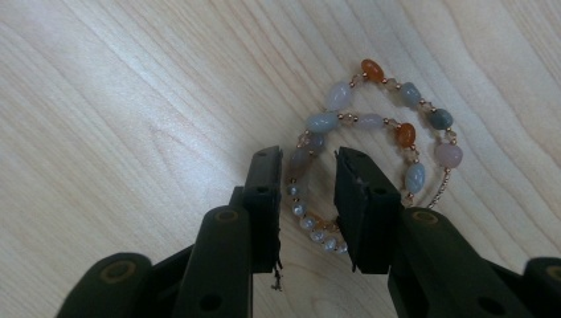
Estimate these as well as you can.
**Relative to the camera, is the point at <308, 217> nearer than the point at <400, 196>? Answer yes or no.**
no

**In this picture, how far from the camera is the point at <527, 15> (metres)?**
0.108 m

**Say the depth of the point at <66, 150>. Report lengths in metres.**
0.110 m

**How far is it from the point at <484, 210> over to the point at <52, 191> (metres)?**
0.178 m

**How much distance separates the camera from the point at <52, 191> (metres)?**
0.112 m

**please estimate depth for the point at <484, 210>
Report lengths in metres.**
0.122 m

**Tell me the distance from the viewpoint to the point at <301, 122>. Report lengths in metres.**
0.112 m

